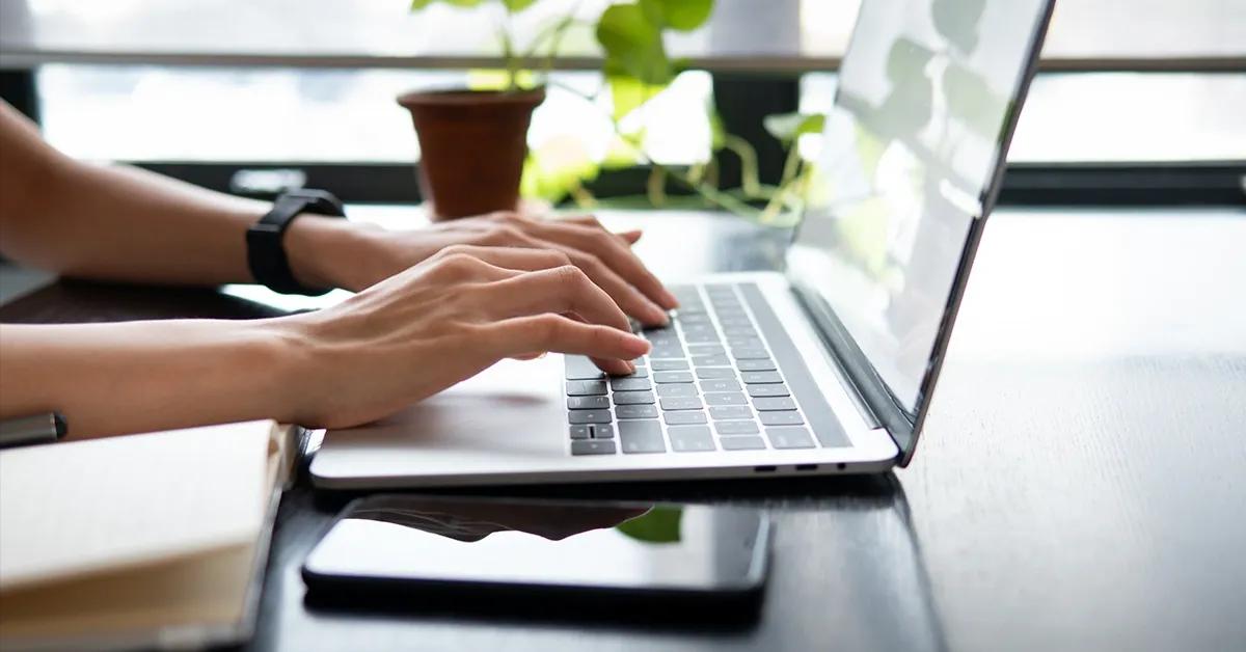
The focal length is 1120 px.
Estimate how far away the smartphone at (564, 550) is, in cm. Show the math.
Opposite edges: (317, 541), (767, 559)
Actual size parallel to the image plane: about 19.7 cm
Size in pixels = sqrt((767 - 317)^2 + (559 - 541)^2) = 450 px
Depth = focal length * actual size / size in pixels = 1120 * 19.7 / 450 = 49.0 cm
